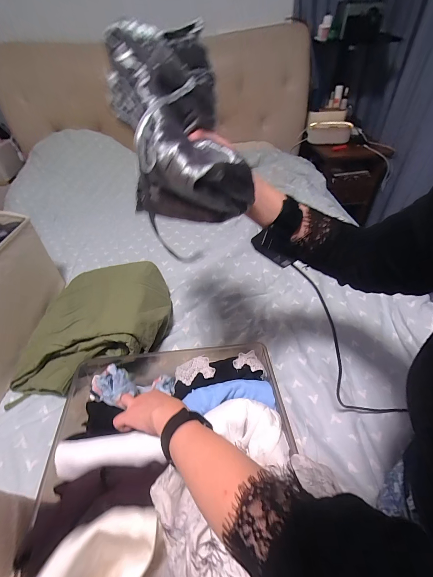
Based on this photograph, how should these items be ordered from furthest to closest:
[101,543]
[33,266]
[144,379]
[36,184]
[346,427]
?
1. [36,184]
2. [33,266]
3. [144,379]
4. [346,427]
5. [101,543]

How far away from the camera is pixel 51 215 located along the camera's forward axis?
3.950ft

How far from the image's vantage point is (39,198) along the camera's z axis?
1.287m

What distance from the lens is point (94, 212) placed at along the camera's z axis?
3.923 ft

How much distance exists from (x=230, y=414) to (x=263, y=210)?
323 millimetres

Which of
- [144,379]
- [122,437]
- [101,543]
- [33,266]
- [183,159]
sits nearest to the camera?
[183,159]

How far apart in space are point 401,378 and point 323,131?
4.937ft

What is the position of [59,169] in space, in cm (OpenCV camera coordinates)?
(-79.0, -60.2, 132.3)

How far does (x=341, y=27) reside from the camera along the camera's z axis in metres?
1.302

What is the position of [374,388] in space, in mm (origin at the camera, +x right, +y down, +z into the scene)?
(337, 213, 559)

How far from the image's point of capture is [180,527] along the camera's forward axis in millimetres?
320

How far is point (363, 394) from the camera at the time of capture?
55.2 cm

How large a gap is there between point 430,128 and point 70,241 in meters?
1.759

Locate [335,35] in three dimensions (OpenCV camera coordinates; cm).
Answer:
(59.2, -126.3, 130.8)

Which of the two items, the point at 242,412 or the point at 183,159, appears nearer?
the point at 183,159

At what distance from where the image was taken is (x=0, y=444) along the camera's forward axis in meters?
0.490

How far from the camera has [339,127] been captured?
1517mm

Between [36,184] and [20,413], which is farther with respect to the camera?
[36,184]

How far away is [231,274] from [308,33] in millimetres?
1455

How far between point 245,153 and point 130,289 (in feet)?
3.383

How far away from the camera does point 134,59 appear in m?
0.269

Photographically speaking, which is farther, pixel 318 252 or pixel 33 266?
pixel 33 266

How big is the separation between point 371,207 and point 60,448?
5.994 ft
